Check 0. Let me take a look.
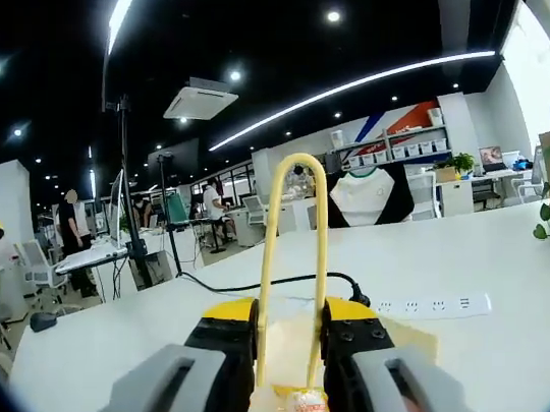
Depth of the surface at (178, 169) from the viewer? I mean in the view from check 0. about 1.72 m
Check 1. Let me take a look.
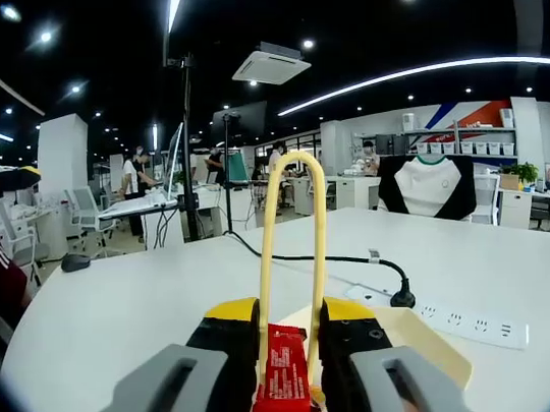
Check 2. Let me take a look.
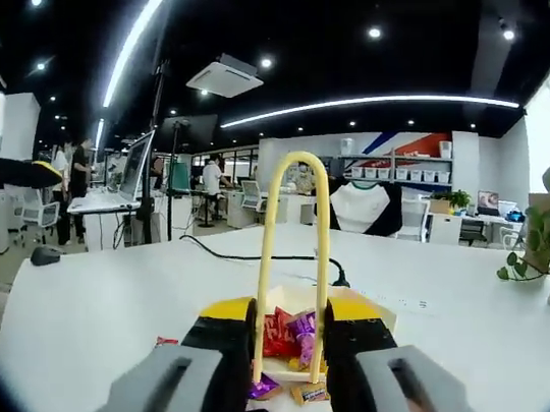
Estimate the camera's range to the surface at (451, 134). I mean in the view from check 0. about 2.98 m
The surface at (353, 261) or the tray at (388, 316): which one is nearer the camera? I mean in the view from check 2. the tray at (388, 316)
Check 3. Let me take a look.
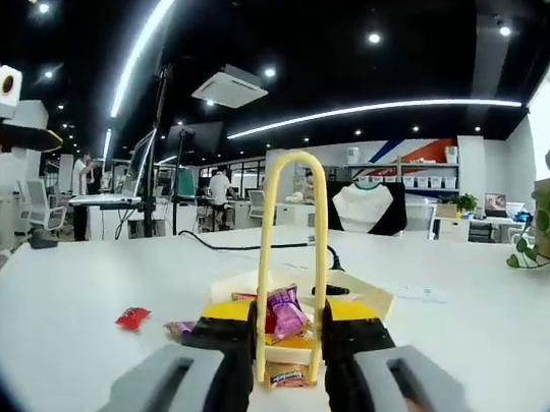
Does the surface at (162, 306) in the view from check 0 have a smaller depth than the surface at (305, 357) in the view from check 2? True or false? false
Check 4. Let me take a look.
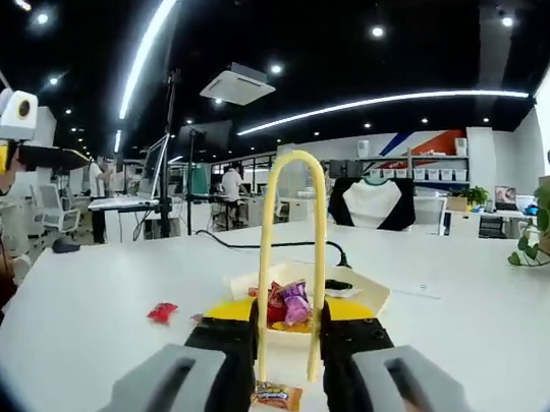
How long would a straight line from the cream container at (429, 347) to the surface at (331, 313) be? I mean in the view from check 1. about 0.15 m
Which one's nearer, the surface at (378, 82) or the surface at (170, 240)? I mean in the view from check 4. the surface at (170, 240)
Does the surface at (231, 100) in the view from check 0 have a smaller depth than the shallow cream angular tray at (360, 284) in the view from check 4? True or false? false
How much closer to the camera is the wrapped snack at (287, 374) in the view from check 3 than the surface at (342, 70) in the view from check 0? 2.75 m
